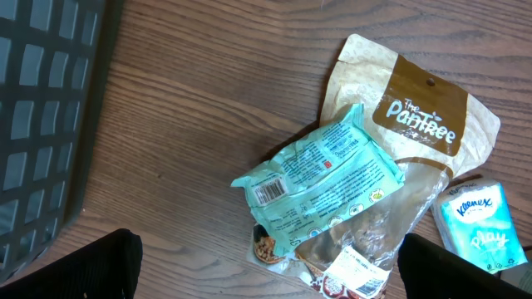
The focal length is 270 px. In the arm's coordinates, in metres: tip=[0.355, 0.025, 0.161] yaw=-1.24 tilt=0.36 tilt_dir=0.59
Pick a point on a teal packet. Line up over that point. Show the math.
Teal packet: pixel (331, 174)
Spot straight below the gripper: (280, 173)
Gap right in the picture: about 0.040 m
Gap up in the picture: about 0.002 m
Picture right, in the arm's axes = (cos(yaw), sin(yaw)) = (cos(-1.24), sin(-1.24)) = (0.325, -0.946)
Picture up, in the arm's axes = (-sin(yaw), cos(yaw)) = (0.946, 0.325)
Move = gap right * picture right + gap up * picture up = 0.040 * (0.325, -0.946) + 0.002 * (0.946, 0.325) = (0.015, -0.037) m
New position = tip + move = (0.355, 0.025) + (0.015, -0.037) = (0.370, -0.012) m
Distance to move = sqrt(0.015^2 + (-0.037)^2) = 0.040 m
Lined up before the move (within 0.02 m)? 0.040 >= 0.02, so no
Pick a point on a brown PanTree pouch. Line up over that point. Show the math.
Brown PanTree pouch: pixel (431, 124)
Spot straight below the gripper: (280, 173)
Gap right in the picture: about 0.115 m
Gap up in the picture: about 0.042 m
Picture right, in the arm's axes = (cos(yaw), sin(yaw)) = (cos(-1.24), sin(-1.24)) = (0.325, -0.946)
Picture up, in the arm's axes = (-sin(yaw), cos(yaw)) = (0.946, 0.325)
Move = gap right * picture right + gap up * picture up = 0.115 * (0.325, -0.946) + 0.042 * (0.946, 0.325) = (0.077, -0.095) m
New position = tip + move = (0.355, 0.025) + (0.077, -0.095) = (0.432, -0.070) m
Distance to move = sqrt(0.077^2 + (-0.095)^2) = 0.122 m
Lined up before the move (within 0.02 m)? 0.122 >= 0.02, so no
